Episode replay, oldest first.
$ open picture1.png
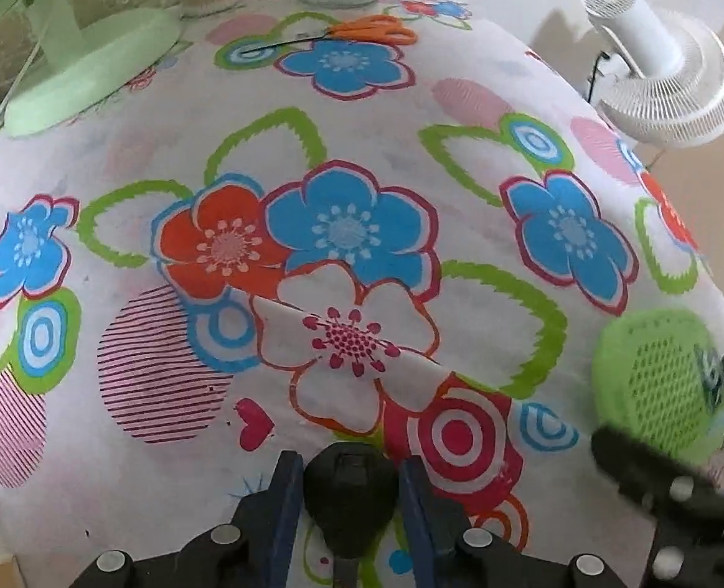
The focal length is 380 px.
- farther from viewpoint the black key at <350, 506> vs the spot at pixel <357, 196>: The spot at pixel <357, 196>
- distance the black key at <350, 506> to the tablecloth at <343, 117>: 18.5 cm
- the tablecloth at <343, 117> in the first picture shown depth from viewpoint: 19.3 cm
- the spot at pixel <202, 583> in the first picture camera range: 5.2 cm
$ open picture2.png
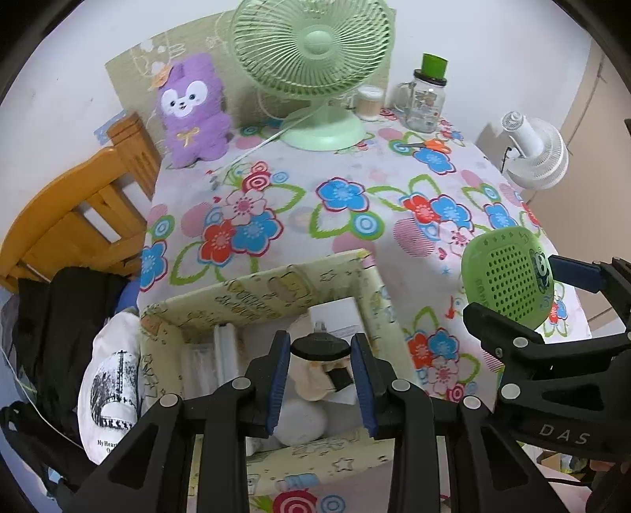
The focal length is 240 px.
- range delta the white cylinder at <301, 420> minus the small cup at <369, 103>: -23.1 cm
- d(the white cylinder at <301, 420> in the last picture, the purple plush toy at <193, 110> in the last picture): 47.8 cm
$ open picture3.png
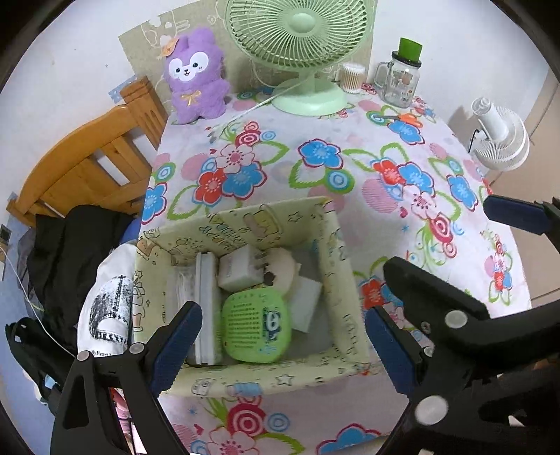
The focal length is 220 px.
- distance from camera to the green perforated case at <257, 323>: 19.3 cm
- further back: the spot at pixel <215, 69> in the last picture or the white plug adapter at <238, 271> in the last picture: The spot at pixel <215, 69> in the last picture
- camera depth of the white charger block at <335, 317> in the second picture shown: 19.1 cm
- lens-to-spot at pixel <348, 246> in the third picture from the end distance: 15.7 cm
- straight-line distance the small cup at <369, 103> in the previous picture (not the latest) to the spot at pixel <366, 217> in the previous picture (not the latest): 30.8 cm
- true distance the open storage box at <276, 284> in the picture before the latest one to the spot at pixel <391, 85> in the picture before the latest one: 58.8 cm
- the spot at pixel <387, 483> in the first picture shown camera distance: 11.1 cm
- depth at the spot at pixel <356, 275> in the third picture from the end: 15.1 cm
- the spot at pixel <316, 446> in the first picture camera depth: 12.2 cm
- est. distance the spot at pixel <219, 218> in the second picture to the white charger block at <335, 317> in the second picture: 24.5 cm
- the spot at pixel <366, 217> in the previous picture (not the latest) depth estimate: 32.5 cm
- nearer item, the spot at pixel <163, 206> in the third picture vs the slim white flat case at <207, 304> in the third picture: The slim white flat case at <207, 304> in the third picture
